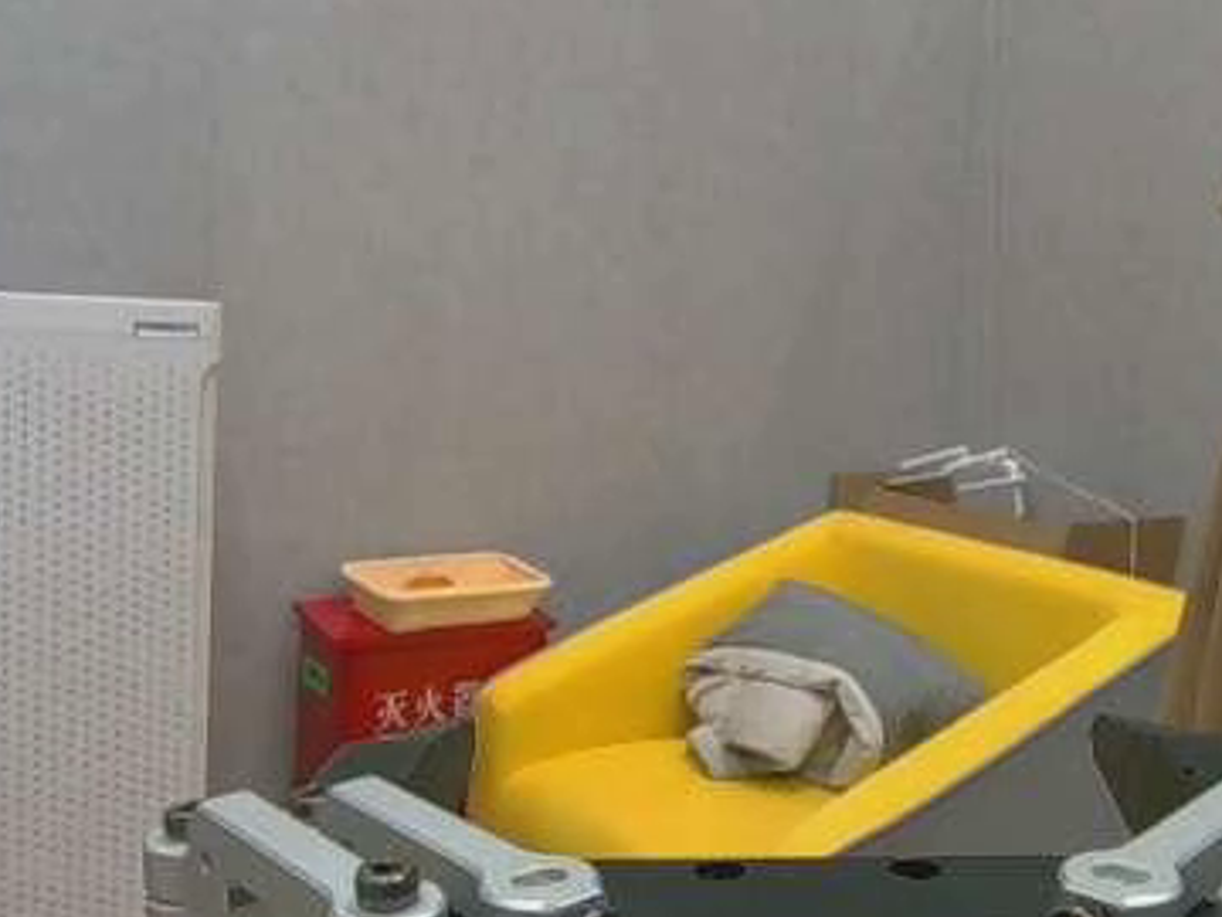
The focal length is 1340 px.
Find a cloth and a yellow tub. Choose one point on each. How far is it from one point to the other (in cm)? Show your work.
Cloth: at (816, 691), depth ≈ 189.1 cm
Yellow tub: at (588, 772), depth ≈ 193.9 cm
Gap in the image plane ≈ 35.0 cm
Depth gap = 193.9 - 189.1 = 4.8 cm
Total distance = √(gap in the image plane² + depth gap²) = √(35.0² + 4.8²) = 35.3 cm
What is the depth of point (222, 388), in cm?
198.5
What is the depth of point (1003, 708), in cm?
164.6
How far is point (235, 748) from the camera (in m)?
2.035
